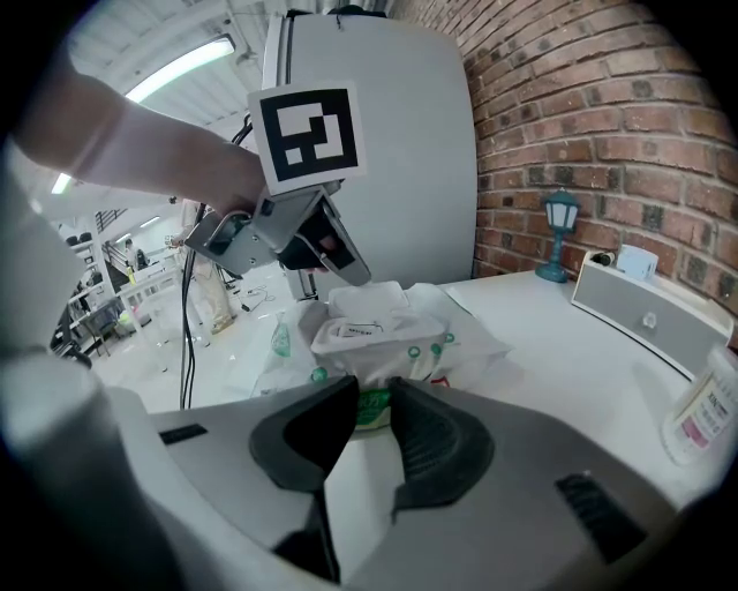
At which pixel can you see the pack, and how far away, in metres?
(385,346), 0.120 metres

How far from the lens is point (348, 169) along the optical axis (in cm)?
9.5

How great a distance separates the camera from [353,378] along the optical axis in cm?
10.0

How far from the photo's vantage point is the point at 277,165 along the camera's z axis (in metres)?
0.079

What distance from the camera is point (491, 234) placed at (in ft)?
1.603

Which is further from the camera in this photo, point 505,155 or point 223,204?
point 505,155

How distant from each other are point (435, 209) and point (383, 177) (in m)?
0.158

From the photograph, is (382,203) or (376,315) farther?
(382,203)

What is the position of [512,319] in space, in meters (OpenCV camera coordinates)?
(0.172, 0.032, 0.184)

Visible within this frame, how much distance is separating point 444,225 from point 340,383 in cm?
47.3

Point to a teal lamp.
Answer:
[560, 231]

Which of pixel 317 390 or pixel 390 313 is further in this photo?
pixel 390 313

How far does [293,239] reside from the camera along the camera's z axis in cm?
15.8

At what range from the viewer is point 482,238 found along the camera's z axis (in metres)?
0.532

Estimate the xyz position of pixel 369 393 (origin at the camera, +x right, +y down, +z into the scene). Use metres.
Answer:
(-0.003, 0.064, 0.104)

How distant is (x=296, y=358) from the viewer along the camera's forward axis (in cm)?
12.2

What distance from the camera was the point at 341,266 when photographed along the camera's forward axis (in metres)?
0.161

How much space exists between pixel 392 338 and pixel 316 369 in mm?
58

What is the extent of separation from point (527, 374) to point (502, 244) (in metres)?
0.484
